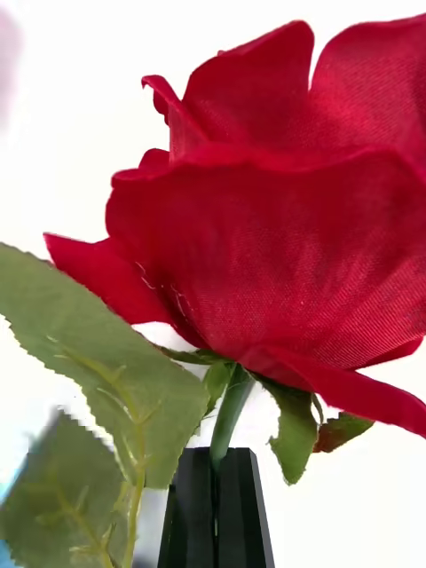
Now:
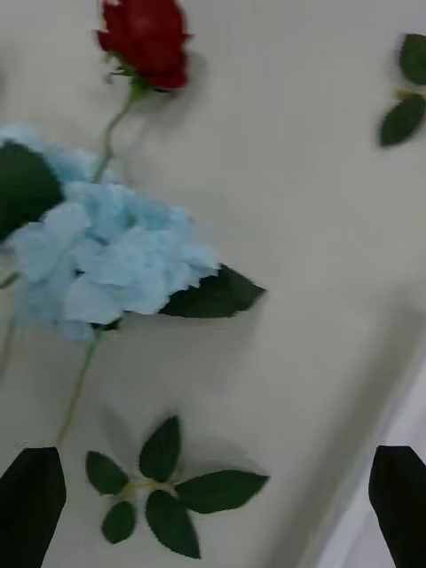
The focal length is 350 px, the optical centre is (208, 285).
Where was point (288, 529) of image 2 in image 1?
out of view
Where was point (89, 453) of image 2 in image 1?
out of view
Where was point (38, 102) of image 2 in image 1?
out of view
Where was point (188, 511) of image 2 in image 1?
out of view
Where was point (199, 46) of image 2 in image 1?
out of view
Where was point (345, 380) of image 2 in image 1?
out of view
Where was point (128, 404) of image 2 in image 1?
out of view
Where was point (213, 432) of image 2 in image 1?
out of view
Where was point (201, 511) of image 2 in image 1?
out of view
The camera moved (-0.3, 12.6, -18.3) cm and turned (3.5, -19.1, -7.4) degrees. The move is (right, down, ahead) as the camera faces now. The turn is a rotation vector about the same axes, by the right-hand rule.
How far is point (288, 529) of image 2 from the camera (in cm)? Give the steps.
Match in image 1: out of view, so can't triangulate
Depth: about 26.2 cm
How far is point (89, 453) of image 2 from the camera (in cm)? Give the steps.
Match in image 1: out of view, so can't triangulate
Depth: about 28.3 cm
